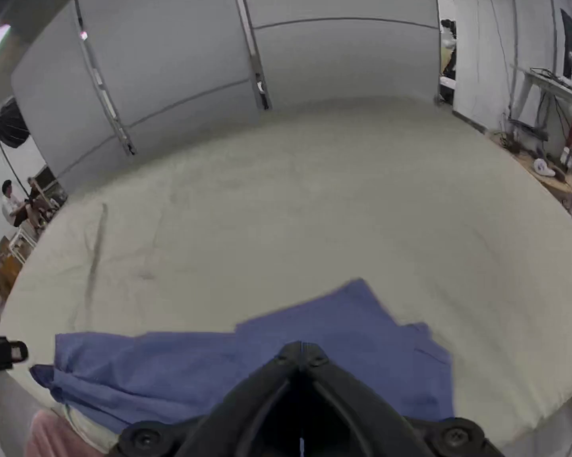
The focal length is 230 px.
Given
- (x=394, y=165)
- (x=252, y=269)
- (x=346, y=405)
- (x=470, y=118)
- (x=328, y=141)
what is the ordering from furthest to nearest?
(x=470, y=118) → (x=328, y=141) → (x=394, y=165) → (x=252, y=269) → (x=346, y=405)

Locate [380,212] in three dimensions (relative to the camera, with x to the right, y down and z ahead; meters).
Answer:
(0.151, -0.029, 0.343)

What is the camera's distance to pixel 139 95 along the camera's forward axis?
1125mm

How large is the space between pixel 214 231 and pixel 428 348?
36.9 centimetres

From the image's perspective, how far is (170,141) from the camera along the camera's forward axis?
37.93 inches

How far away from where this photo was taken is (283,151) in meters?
0.560

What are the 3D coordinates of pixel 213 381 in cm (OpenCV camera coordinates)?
(-8.3, 16.6, 20.2)

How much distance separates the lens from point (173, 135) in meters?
1.355

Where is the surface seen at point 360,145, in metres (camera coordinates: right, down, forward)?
(0.181, -0.207, 0.517)

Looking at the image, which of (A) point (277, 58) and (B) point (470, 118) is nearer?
(A) point (277, 58)

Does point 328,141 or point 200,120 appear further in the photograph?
point 200,120

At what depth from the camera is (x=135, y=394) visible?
7.56 inches

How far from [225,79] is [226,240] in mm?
1250

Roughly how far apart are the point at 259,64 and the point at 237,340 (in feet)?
4.602

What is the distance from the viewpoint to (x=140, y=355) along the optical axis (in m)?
0.235

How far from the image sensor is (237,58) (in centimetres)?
108.0

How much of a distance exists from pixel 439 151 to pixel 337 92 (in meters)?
1.018

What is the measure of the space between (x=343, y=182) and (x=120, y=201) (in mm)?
675

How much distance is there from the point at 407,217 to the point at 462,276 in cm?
12.7

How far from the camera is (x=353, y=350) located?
0.666ft

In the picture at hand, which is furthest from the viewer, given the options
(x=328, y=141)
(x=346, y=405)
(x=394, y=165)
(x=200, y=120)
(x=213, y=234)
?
(x=200, y=120)

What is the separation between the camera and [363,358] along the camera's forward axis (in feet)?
0.637
